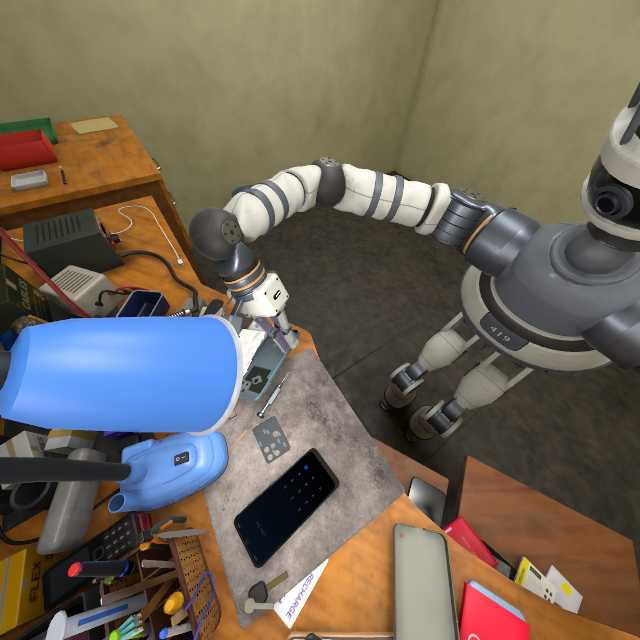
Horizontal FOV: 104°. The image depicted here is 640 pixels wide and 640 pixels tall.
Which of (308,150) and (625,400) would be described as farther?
(308,150)

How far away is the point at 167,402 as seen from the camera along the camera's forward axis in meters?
0.173

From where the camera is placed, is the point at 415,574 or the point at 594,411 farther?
the point at 594,411

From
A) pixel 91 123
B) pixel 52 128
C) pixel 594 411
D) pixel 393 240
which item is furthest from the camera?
pixel 393 240

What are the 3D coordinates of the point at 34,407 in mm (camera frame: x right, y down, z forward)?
(-153, 47, 133)

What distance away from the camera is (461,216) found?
484mm

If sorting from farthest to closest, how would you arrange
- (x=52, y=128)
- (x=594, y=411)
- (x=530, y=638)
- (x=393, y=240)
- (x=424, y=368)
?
(x=393, y=240) → (x=594, y=411) → (x=52, y=128) → (x=424, y=368) → (x=530, y=638)

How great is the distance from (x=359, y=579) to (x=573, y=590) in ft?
1.253

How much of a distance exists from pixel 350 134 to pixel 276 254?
130.6 cm

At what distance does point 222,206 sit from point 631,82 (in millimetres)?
2566

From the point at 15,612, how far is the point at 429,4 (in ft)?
10.721

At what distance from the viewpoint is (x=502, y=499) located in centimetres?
48.6

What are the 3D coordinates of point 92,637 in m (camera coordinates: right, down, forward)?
(-0.248, 0.345, 0.269)

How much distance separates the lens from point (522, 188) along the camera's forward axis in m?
1.921

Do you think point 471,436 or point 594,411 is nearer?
point 471,436

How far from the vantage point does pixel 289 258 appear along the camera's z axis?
1867 millimetres

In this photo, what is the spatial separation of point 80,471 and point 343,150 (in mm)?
2643

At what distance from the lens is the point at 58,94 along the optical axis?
1.161 meters

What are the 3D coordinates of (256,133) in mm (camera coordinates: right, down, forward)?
(-448, -1316, 1744)

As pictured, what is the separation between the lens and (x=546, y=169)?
1762 mm

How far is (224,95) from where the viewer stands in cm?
150.4

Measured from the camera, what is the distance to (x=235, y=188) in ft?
6.309

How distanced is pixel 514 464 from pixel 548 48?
7.915 feet
